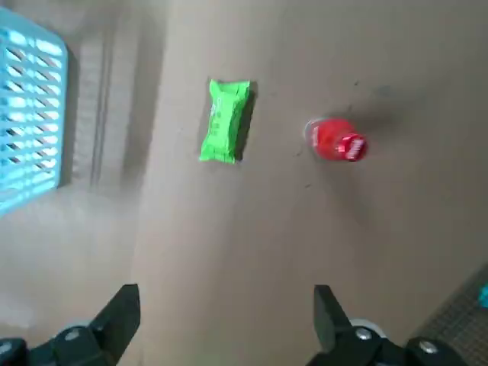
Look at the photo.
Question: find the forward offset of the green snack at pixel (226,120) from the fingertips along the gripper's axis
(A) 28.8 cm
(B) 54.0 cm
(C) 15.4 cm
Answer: (A)

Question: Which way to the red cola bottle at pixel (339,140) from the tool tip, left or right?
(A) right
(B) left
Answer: (A)

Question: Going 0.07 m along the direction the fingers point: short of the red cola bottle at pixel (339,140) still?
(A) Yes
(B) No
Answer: (A)

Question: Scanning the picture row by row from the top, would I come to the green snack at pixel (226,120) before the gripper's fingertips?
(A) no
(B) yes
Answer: (B)

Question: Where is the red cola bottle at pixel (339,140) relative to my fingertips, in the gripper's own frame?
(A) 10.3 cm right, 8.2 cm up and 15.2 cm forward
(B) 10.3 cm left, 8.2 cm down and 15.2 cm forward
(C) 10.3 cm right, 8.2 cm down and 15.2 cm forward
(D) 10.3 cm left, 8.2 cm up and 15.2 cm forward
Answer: (A)

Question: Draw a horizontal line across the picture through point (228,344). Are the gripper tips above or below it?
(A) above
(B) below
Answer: (A)

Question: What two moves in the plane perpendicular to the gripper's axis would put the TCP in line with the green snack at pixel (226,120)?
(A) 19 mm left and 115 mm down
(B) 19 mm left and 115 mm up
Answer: (B)

